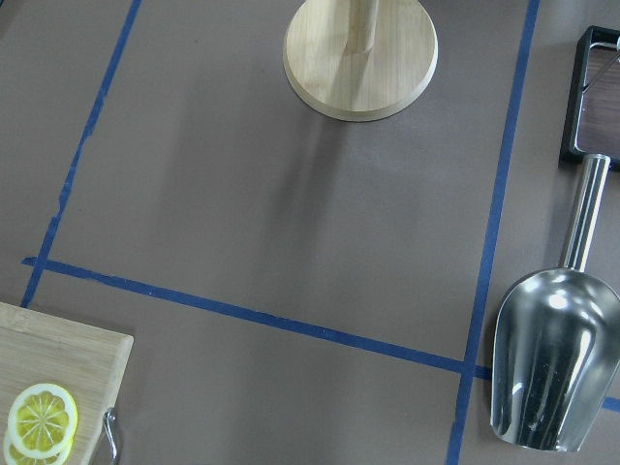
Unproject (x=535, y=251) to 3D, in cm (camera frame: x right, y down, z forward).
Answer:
(19.9, 1.8, 39.7)

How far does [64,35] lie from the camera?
474 mm

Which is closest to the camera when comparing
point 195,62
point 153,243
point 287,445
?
point 287,445

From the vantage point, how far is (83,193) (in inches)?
17.11

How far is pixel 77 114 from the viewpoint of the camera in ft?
1.486

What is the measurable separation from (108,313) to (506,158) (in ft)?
1.288

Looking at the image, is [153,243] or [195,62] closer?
[153,243]

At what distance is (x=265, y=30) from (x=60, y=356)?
0.366 meters

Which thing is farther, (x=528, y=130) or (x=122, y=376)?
(x=528, y=130)

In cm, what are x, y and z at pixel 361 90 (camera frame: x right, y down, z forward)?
(4.8, -13.4, 42.8)

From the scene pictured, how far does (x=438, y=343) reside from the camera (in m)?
0.386

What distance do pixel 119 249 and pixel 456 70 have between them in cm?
36.7

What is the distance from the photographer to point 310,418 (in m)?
0.380

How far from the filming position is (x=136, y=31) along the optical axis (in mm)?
469

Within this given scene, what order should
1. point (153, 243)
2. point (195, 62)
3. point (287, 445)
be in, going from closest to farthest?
point (287, 445) < point (153, 243) < point (195, 62)

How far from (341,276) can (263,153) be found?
0.461 feet

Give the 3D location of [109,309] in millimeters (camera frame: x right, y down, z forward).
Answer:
(-184, 72, 409)

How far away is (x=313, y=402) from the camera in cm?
38.2

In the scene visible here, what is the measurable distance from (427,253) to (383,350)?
0.094 metres

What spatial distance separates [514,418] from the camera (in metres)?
0.354

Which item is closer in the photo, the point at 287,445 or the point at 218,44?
the point at 287,445

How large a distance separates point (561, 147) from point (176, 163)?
36.3 centimetres

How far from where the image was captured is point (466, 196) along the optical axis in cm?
41.1
